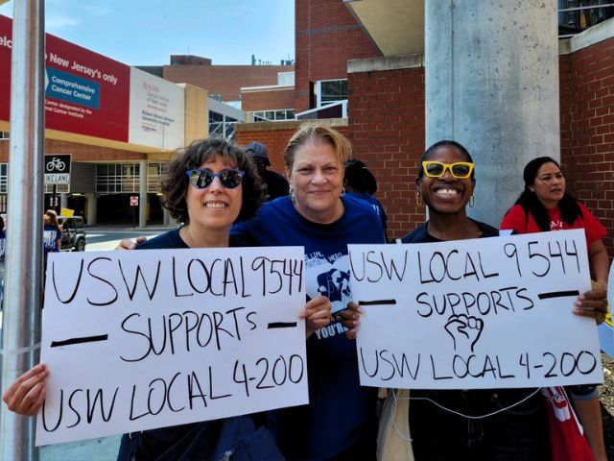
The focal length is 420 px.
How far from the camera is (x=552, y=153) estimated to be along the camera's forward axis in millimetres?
3186

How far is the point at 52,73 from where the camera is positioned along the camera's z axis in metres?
19.4

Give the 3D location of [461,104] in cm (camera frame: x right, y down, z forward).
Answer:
(116, -94, 317)

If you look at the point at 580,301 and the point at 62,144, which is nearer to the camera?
the point at 580,301

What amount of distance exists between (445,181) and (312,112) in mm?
12163

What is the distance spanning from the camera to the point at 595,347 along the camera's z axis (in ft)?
5.59

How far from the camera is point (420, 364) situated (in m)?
1.74

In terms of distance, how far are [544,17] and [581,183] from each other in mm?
3012

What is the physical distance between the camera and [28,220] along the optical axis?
1.98 meters

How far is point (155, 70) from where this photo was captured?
75.6 meters

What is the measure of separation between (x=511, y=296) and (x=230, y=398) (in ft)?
3.93

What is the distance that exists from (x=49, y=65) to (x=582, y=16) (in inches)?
798

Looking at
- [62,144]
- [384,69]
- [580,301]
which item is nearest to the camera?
[580,301]

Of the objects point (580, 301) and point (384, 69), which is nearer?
point (580, 301)

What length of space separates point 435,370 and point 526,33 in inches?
102

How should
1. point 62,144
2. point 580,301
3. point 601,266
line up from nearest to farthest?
point 580,301 → point 601,266 → point 62,144

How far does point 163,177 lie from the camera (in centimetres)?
200

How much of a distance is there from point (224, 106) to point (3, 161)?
65.0 feet

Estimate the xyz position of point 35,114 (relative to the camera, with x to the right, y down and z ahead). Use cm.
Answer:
(-130, -56, 204)

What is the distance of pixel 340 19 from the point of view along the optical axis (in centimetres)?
2066

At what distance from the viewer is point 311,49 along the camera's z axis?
70.1 ft

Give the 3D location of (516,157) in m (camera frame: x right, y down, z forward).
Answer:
(1.53, -0.53, 3.09)

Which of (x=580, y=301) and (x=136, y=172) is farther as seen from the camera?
(x=136, y=172)
